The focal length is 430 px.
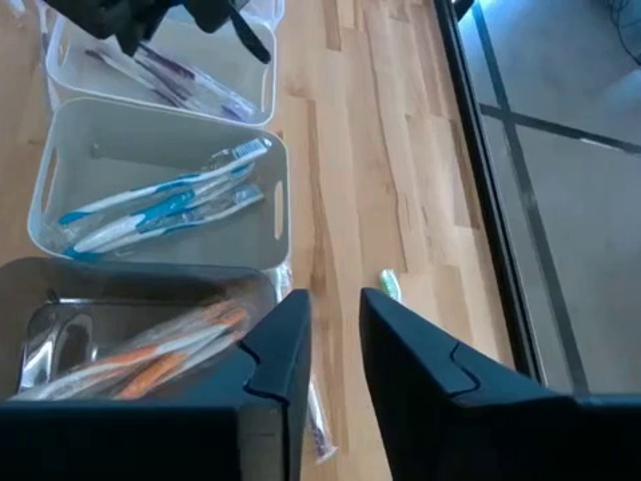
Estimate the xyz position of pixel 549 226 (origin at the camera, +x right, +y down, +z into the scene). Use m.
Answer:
(1.010, -0.062, 1.956)

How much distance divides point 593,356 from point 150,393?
6.221 ft

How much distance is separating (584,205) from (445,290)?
6.437 ft

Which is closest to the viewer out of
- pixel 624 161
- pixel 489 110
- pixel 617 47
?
pixel 489 110

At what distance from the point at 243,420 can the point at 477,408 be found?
1.38 inches

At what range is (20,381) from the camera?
31.9 centimetres

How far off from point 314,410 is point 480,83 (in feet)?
7.134

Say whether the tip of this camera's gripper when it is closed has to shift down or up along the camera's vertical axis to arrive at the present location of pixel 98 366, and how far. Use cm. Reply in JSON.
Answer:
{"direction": "down", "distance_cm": 7.2}

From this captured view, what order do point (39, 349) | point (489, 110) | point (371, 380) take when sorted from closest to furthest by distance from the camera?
point (371, 380), point (39, 349), point (489, 110)

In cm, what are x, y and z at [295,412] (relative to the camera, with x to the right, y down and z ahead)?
(-0.4, 2.7, 6.8)

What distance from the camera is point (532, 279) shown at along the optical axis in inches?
70.27

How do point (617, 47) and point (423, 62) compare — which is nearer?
point (423, 62)

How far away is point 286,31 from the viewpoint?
0.576m

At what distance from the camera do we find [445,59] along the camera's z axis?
682 mm

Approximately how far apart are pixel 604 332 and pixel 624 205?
2.517 feet

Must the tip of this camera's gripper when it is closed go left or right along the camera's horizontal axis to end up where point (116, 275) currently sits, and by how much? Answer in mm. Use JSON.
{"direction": "left", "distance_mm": 161}

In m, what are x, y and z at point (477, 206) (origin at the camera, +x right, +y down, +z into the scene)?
(0.206, -0.045, 0.582)

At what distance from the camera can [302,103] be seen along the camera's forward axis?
0.537 metres

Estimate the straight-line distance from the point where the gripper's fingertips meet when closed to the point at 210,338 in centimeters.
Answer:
26.5

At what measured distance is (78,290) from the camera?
34.3 centimetres

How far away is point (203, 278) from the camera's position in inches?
13.48

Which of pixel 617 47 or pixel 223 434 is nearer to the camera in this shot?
pixel 223 434

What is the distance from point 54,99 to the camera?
1.347ft

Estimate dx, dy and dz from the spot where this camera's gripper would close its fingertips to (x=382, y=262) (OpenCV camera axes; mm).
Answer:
(63, 7, 381)

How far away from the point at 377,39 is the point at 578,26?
9.432 ft

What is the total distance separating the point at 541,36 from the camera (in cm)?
258.6

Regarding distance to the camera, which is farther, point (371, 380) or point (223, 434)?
point (371, 380)
